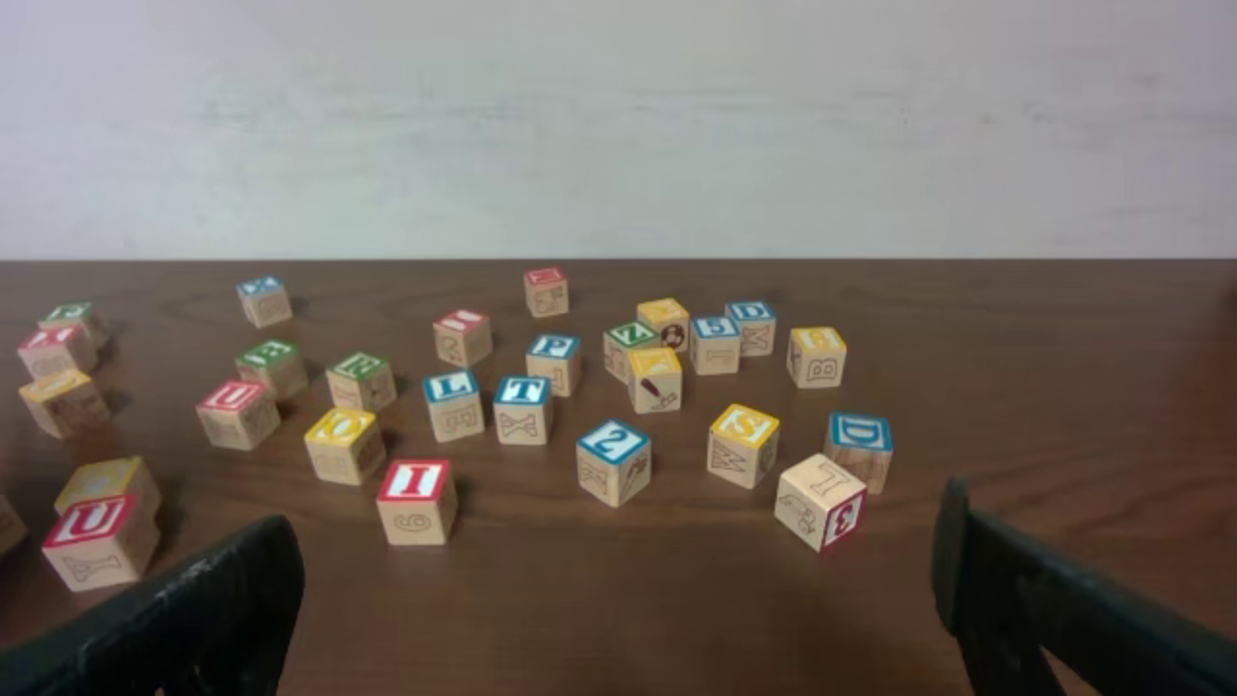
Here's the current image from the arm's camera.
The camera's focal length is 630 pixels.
The real width of the yellow-faced cube @ x=741, y=461 is roughly 3.8 cm.
